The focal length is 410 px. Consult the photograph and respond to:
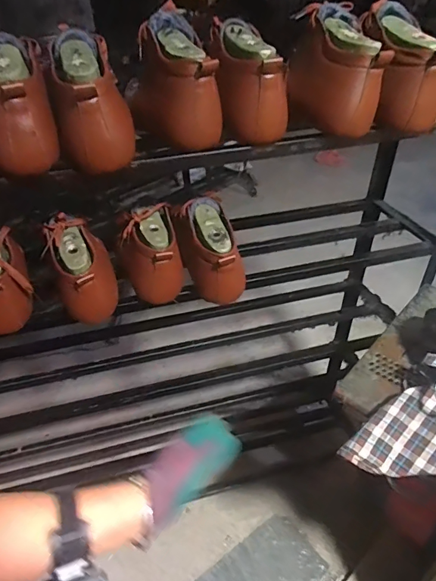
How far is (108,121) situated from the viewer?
47.4 cm

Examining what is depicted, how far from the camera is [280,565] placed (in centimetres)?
103.8

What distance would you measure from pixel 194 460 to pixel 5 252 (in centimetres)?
41.0

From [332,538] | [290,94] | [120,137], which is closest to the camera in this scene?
[120,137]

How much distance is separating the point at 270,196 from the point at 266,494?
209.0 cm

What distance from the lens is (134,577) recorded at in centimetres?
106.4

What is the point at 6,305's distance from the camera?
56.7 cm

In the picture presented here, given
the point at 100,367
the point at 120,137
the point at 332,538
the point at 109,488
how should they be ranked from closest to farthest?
the point at 109,488 → the point at 120,137 → the point at 100,367 → the point at 332,538

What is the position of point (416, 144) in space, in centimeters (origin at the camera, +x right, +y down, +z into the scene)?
(116.6, -85.4, 246.4)

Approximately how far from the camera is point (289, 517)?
115.4 cm

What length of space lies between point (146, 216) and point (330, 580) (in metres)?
1.00

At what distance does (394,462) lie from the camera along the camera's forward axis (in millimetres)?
528

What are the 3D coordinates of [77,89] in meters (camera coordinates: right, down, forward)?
(-0.147, -0.210, 0.435)

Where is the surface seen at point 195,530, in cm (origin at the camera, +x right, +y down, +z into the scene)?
(-6.5, 69.3, 115.3)

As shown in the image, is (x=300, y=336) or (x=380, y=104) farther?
(x=300, y=336)

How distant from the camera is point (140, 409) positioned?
52.26 inches

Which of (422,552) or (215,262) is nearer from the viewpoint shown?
(215,262)

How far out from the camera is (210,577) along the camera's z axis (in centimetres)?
103.0

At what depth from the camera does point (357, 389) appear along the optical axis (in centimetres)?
60.5

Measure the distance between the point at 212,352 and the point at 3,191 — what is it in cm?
117.3

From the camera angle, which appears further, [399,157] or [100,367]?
[399,157]

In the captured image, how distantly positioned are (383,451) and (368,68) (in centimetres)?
48.2

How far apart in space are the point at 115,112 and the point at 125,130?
0.03 meters
